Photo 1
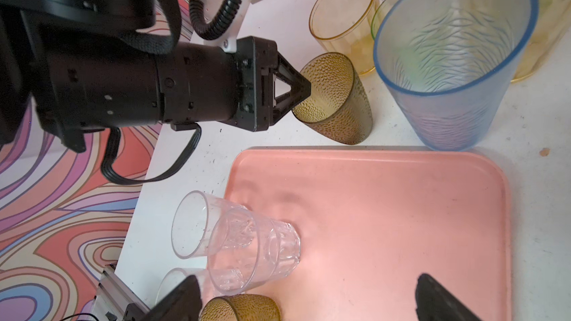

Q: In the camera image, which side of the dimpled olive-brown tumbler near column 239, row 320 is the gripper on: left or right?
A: Right.
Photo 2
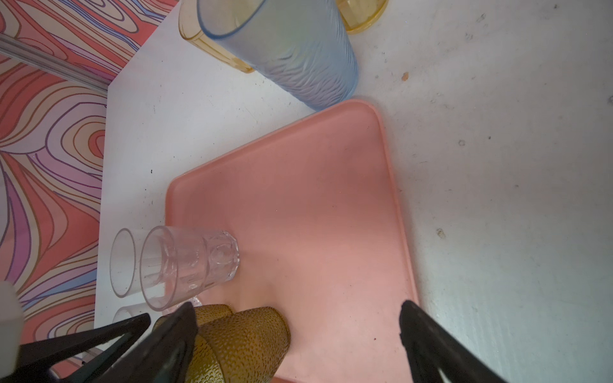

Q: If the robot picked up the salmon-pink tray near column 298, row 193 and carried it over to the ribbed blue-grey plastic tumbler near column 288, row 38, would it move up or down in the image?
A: Up.
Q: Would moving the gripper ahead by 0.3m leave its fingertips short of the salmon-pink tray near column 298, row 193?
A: No.
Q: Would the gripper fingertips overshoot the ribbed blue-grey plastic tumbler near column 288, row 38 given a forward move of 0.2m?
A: Yes.
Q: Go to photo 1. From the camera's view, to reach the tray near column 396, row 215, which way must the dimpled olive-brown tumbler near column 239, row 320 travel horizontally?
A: Right.
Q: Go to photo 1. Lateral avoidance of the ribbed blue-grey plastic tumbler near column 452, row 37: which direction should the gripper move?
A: Left.
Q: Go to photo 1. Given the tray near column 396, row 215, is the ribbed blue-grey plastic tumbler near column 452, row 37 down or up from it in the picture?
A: Up.
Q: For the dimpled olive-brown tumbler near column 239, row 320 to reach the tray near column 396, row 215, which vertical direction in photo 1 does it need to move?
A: Up.
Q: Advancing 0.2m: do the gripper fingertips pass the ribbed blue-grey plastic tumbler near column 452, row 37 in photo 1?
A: Yes.
